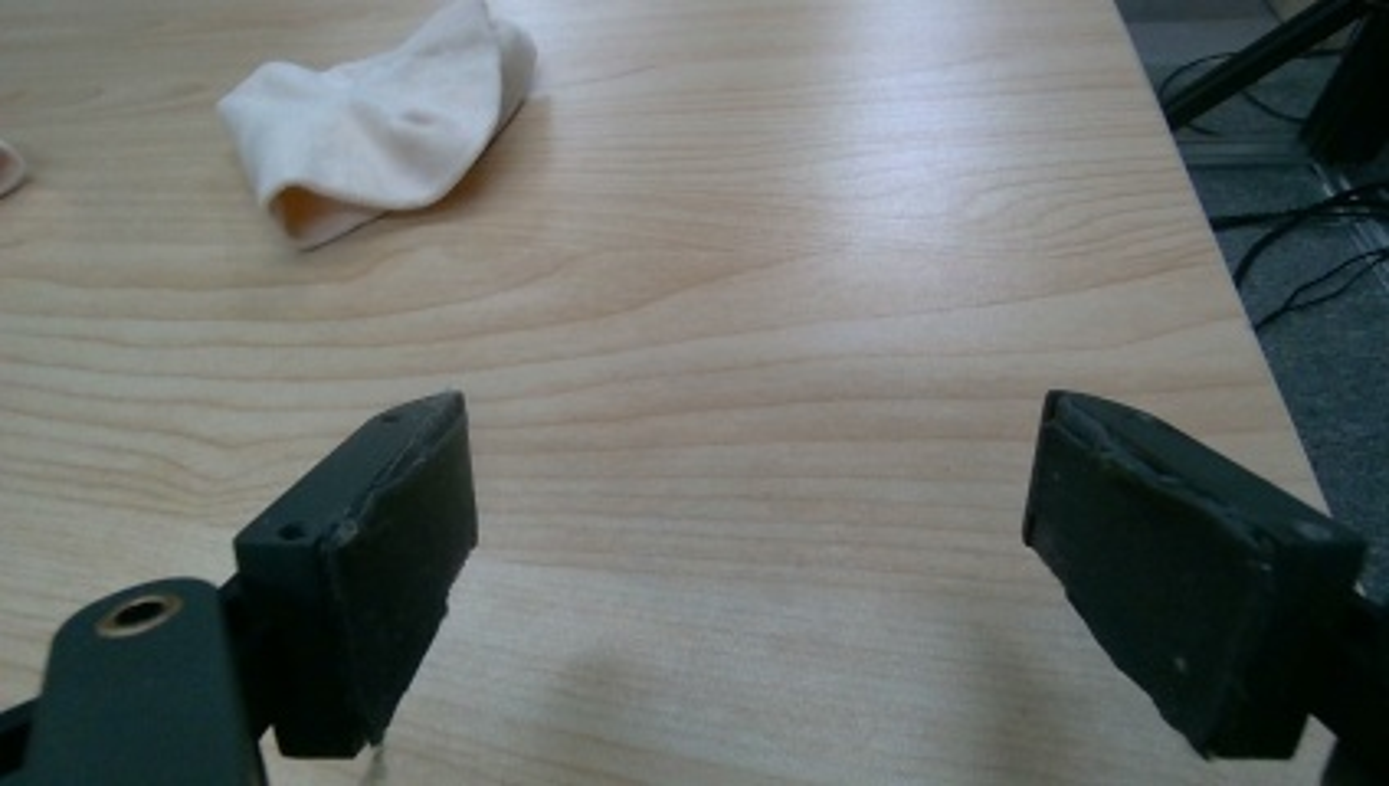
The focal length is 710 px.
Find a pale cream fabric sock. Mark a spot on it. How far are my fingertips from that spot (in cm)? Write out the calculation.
Where the fingertips would meet: at (749, 447), depth ≈ 11.2 cm
Pale cream fabric sock: at (365, 135), depth ≈ 19.7 cm
Forward = object depth - fingertip depth = 19.7 - 11.2 = 8.5 cm
Right of the fingertips ≈ -10.0 cm
Down from the fingertips ≈ -8.0 cm
Distance = √(forward² + right² + down²) = √(8.5² + (-10.0)² + (-8.0)²) = 15.4 cm
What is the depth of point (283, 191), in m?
0.200
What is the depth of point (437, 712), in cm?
11.5
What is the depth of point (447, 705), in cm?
11.5
